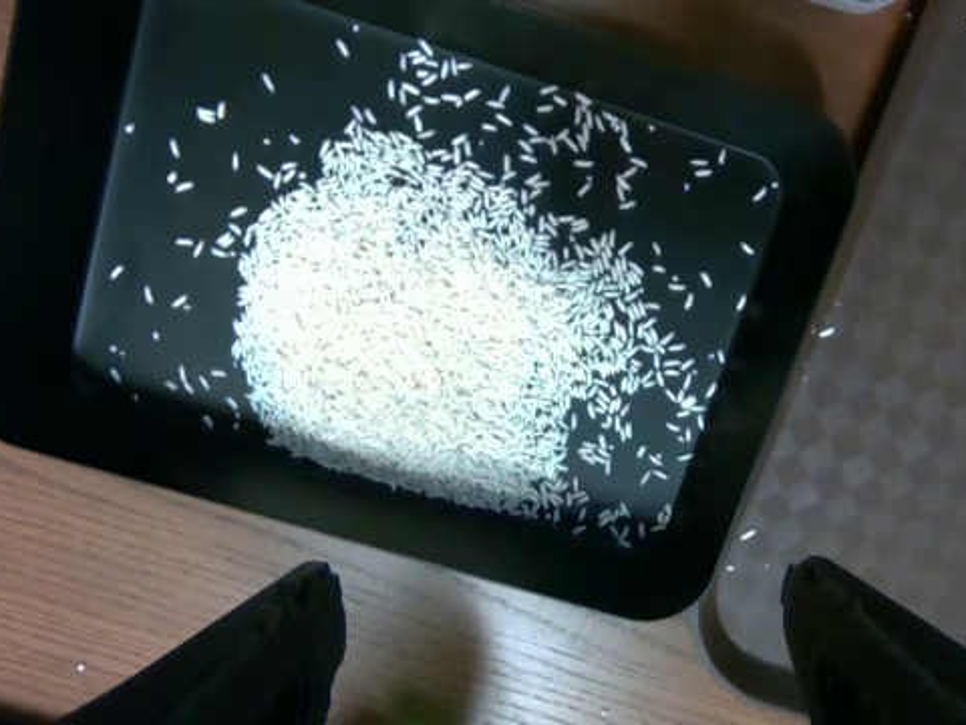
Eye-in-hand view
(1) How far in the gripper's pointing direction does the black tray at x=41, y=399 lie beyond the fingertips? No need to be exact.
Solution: Looks like 14 centimeters.
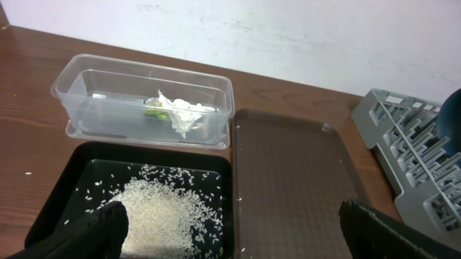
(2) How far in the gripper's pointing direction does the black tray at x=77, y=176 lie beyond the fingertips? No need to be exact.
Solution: Looks like 25 centimeters.
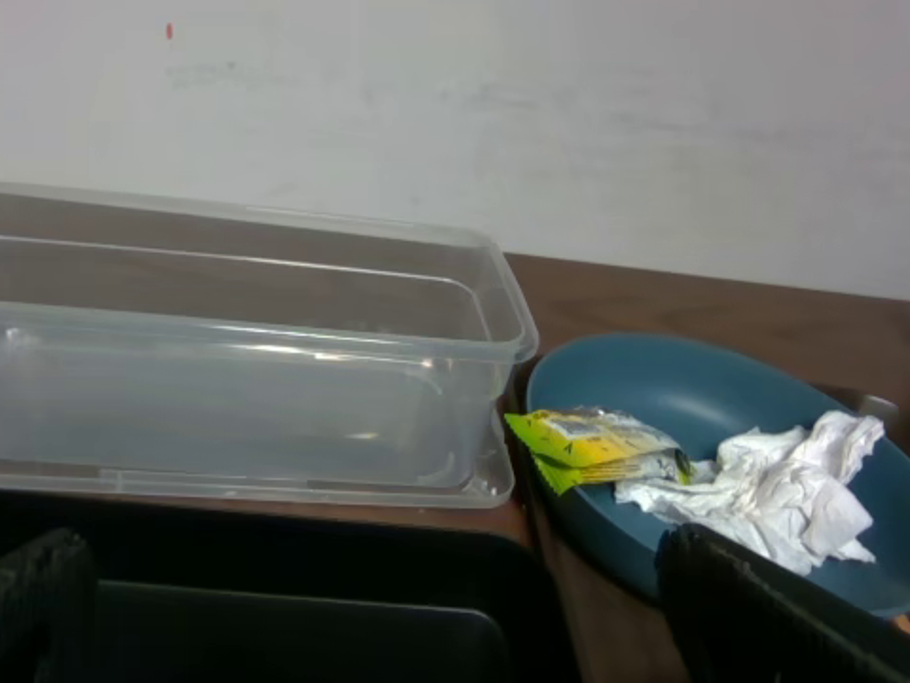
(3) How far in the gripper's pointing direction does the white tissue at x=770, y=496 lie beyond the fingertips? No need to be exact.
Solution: Looks like 18 centimeters.
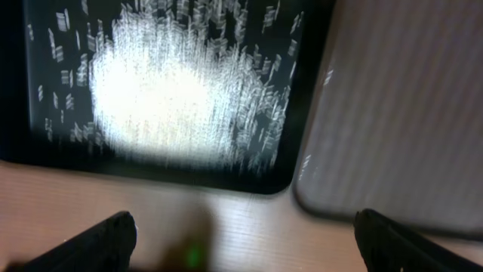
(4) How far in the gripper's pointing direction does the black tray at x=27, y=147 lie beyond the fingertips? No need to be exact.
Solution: Looks like 13 centimeters.
